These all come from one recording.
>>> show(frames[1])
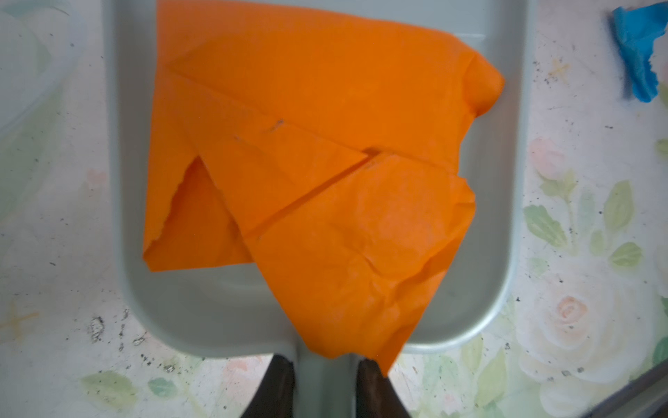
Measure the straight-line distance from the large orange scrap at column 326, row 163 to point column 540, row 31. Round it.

About 33cm.

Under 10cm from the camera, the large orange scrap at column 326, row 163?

Yes.

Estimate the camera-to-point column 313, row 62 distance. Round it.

7cm.

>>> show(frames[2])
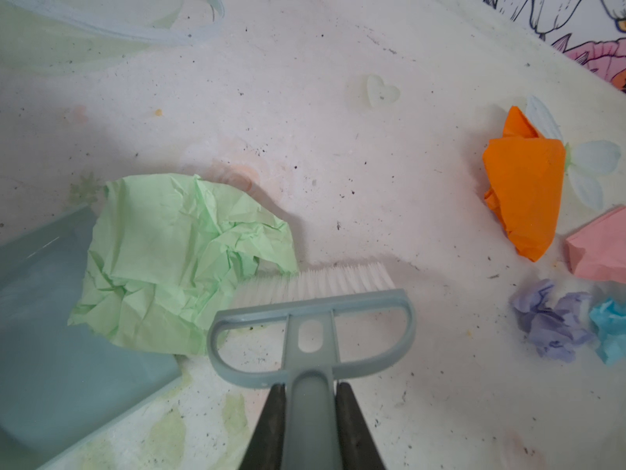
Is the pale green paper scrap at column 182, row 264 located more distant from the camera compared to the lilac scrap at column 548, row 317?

No.

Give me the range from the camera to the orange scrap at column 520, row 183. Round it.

Around 21cm.

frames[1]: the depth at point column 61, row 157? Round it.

About 20cm from the camera.

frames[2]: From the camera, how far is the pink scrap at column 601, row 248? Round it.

The pink scrap at column 601, row 248 sits about 23cm away.

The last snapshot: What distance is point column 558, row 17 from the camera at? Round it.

About 29cm.

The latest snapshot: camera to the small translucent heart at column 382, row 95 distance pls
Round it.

Depth: 25cm.

